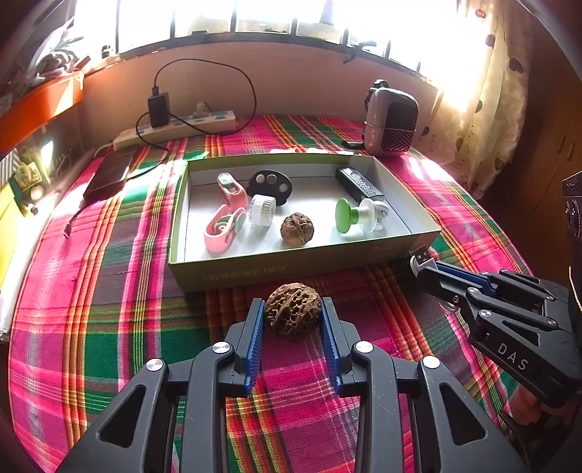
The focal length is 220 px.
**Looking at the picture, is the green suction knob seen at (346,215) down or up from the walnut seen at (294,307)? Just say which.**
up

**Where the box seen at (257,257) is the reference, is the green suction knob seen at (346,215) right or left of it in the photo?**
right

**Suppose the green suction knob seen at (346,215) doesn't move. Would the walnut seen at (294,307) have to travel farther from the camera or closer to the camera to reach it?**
farther

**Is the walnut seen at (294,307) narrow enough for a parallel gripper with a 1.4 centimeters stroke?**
nope

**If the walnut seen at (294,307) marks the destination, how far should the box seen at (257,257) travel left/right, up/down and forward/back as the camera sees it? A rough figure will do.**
right 2 centimeters; down 2 centimeters; back 4 centimeters

